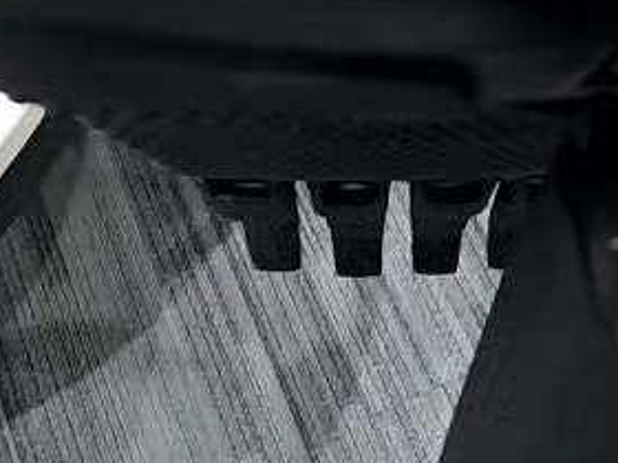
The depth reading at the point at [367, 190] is 13.2 centimetres.
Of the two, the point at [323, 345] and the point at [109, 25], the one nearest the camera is the point at [109, 25].
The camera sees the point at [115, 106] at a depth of 7.4 centimetres.
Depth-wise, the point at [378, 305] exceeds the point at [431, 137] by 57.0 centimetres.
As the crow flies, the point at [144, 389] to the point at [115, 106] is 60.9 centimetres.
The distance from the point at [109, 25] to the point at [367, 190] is 7.9 centimetres.
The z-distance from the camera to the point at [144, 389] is 64.6 centimetres.
